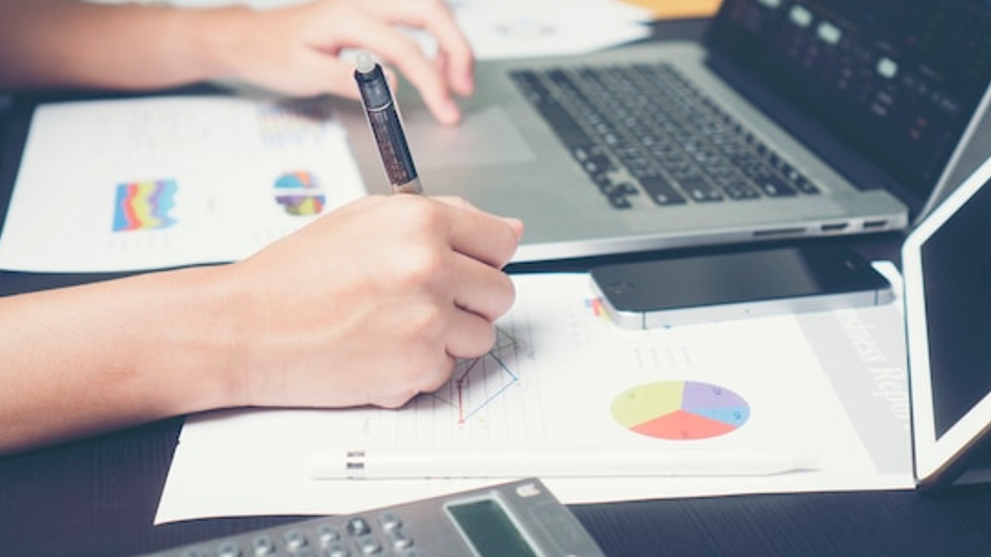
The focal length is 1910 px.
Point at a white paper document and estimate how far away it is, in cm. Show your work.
Position in the image: (589, 417)
Endpoints: (173, 461), (906, 384)
Span in the image = √((906 - 173)² + (461 - 384)²) = 737 px
Physical span ≈ 26.3 cm
Distance from the camera = focal length × physical span / span in the image = 1910 × 26.3 / 737 = 68.2 cm
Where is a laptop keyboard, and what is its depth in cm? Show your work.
Position in the image: (656, 137)
Endpoints: (510, 75), (817, 192)
Span in the image = √((817 - 510)² + (192 - 75)²) = 329 px
Physical span ≈ 15.4 cm
Distance from the camera = focal length × physical span / span in the image = 1910 × 15.4 / 329 = 89.4 cm
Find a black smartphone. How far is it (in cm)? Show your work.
Position in the image: (736, 284)
Endpoints: (598, 295), (882, 277)
Span in the image = √((882 - 598)² + (295 - 277)²) = 285 px
Physical span ≈ 11.3 cm
Distance from the camera = focal length × physical span / span in the image = 1910 × 11.3 / 285 = 75.7 cm
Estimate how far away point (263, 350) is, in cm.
67.8
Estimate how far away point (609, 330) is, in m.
0.738
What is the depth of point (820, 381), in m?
0.708
